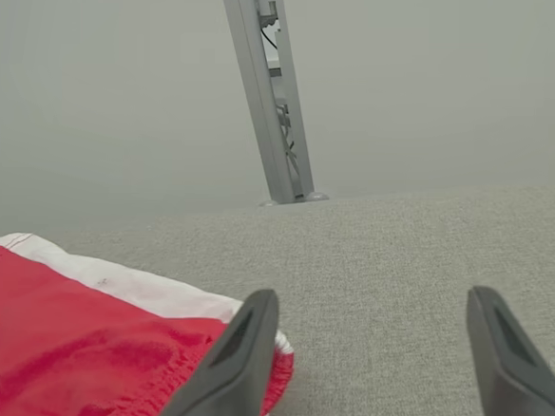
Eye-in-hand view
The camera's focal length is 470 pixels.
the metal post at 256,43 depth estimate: 646 mm
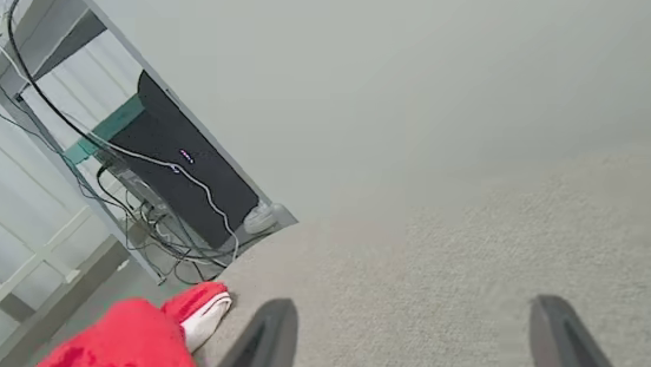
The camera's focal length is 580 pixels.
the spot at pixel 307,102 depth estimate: 877 mm
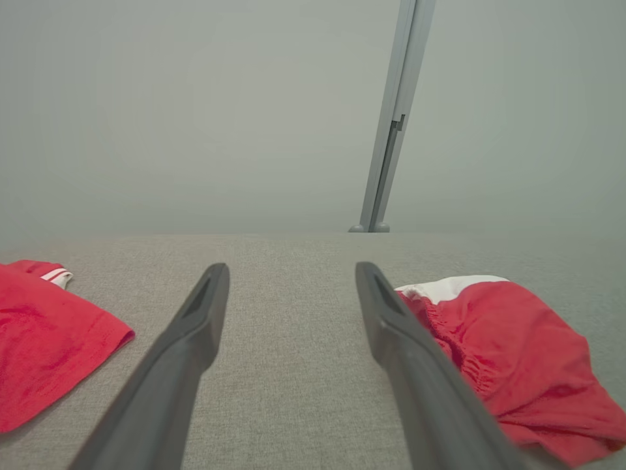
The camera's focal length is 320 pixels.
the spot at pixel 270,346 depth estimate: 265 mm
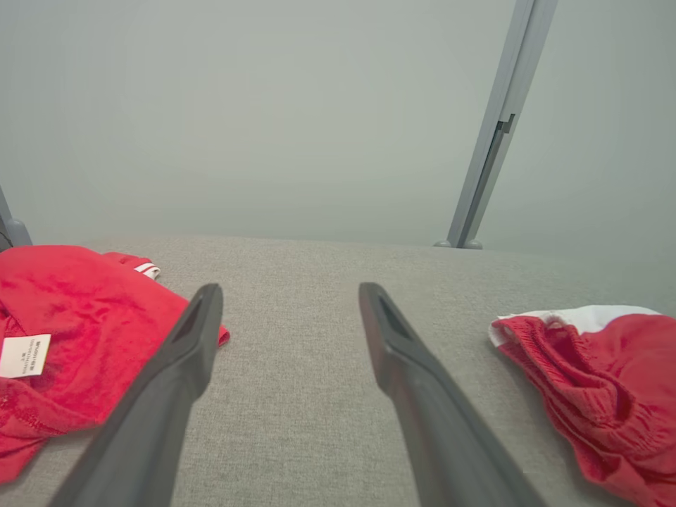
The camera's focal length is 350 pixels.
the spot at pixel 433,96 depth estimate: 651 mm
